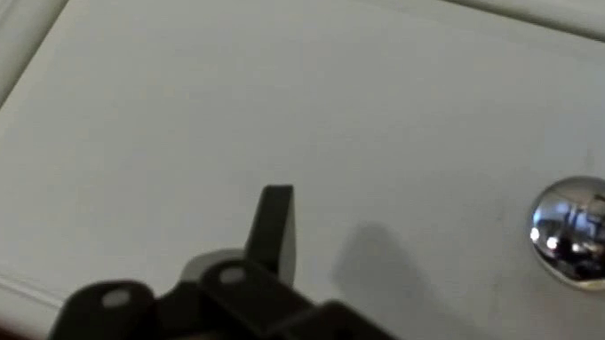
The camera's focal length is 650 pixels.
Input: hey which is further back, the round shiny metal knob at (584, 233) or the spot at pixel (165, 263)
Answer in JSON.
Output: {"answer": "spot at pixel (165, 263)"}
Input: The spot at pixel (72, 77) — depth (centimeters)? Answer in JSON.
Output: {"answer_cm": 22.2}
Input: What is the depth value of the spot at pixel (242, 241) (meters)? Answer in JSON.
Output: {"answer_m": 0.195}
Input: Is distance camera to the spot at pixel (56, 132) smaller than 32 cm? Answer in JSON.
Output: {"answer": true}
